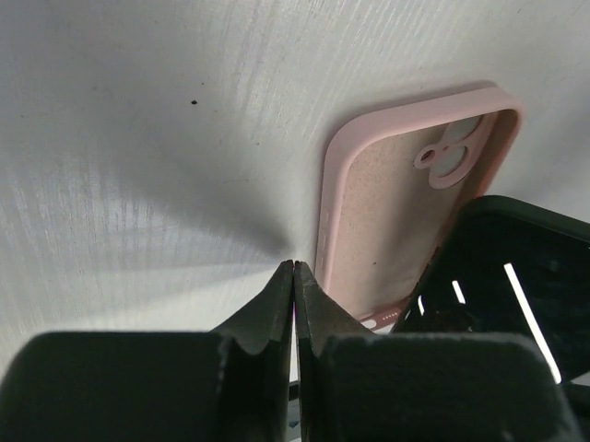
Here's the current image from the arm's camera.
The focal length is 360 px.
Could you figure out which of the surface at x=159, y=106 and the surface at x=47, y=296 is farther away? the surface at x=47, y=296
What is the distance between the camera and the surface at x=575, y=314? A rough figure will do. ~13 centimeters
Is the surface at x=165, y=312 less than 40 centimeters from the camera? yes
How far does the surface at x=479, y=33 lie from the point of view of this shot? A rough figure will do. ~11 centimeters
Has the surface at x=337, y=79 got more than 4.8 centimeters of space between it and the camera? yes
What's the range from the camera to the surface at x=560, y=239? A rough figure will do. ~12 centimeters
